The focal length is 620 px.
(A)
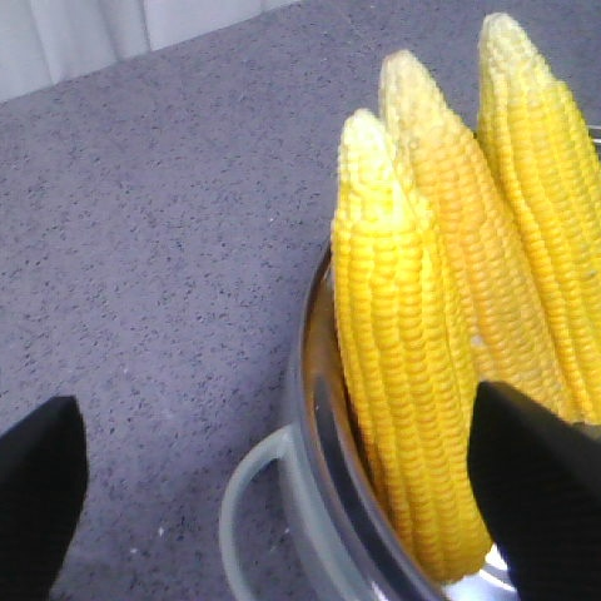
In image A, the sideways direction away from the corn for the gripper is left.
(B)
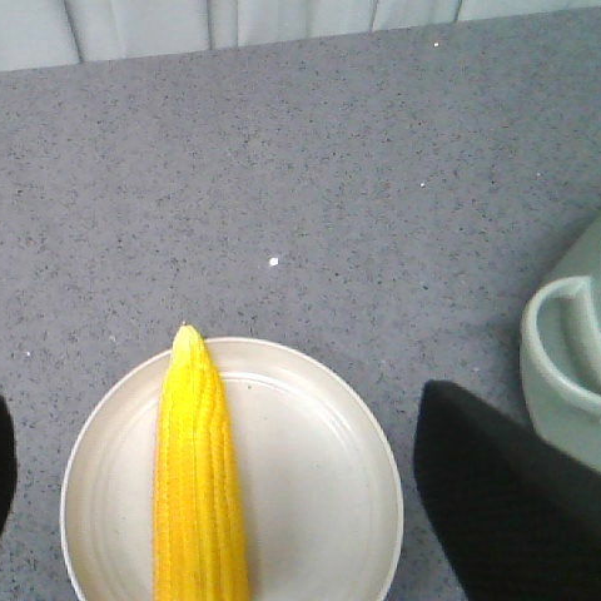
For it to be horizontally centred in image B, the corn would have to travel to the right.
